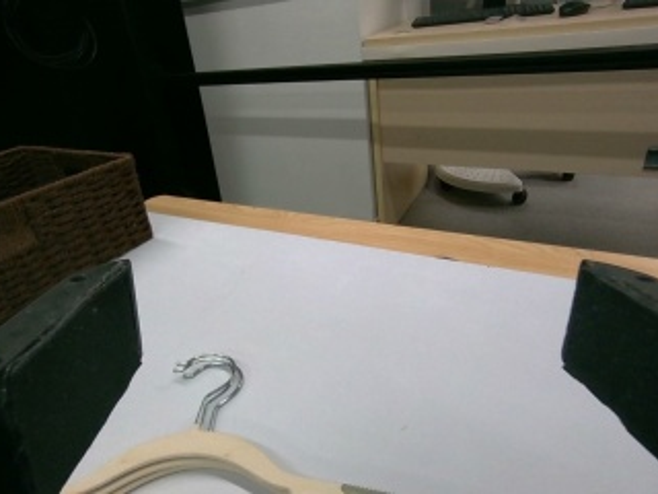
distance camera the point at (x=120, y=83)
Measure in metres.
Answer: 1.371 m
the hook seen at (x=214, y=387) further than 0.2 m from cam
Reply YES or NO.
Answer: YES
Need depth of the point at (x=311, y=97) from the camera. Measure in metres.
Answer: 1.574 m
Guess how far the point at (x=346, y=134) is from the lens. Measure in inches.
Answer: 62.5 in
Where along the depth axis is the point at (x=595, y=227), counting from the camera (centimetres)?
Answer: 165.6 cm
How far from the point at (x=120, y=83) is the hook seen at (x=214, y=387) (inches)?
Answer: 52.0 in
